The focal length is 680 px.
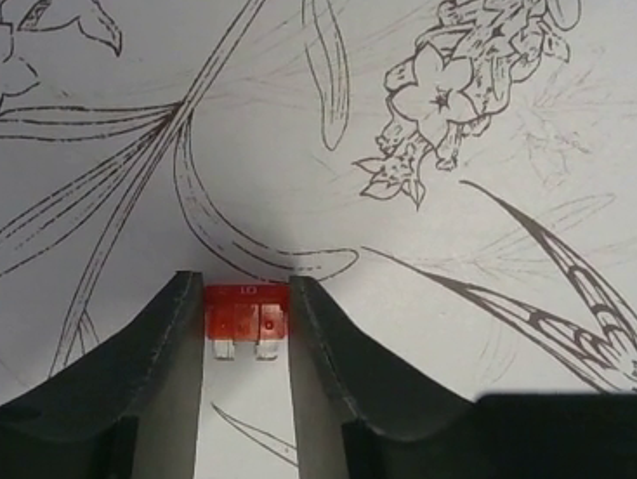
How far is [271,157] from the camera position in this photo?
14.4cm

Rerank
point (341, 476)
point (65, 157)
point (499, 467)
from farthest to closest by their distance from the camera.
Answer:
point (65, 157) → point (341, 476) → point (499, 467)

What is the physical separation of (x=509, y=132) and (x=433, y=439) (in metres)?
0.12

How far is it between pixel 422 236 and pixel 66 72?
8.4 centimetres

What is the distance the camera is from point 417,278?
15.9 centimetres

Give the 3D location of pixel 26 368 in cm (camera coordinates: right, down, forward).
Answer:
(-6.8, 3.0, 15.5)

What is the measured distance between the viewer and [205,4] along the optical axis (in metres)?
0.13

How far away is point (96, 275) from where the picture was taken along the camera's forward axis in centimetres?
14.8

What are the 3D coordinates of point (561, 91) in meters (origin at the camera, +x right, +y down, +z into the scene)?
(0.051, -0.031, 0.147)

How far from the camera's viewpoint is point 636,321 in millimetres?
171

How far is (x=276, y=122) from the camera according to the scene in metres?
0.14

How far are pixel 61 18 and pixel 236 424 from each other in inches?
4.02

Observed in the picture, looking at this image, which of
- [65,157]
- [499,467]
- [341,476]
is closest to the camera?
[499,467]

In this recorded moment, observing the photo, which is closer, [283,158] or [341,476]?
[341,476]

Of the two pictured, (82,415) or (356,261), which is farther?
(356,261)

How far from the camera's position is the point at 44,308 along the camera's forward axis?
0.15 meters

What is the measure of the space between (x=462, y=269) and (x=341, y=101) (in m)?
0.05

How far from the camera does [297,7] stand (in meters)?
0.13

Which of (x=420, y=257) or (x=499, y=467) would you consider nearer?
(x=499, y=467)

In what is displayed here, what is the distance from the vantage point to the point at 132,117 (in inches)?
5.38

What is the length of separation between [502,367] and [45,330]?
0.11 metres

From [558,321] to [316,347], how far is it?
8.9 centimetres

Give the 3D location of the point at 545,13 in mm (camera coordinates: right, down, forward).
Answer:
(46, -46, 140)
